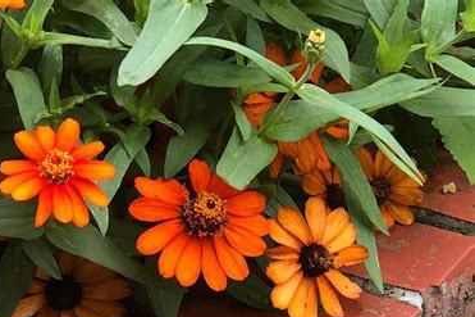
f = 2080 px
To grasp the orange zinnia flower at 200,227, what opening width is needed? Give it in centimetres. Close to 6.7cm.
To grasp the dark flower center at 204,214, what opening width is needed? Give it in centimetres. Close to 2.1cm.
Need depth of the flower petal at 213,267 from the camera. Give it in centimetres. Looks like 99.7cm.
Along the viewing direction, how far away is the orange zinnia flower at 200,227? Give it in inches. I'd estimate 39.3in.
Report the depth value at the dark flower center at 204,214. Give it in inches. 39.1in from the camera.
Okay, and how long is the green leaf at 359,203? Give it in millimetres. Around 78mm, longest side.
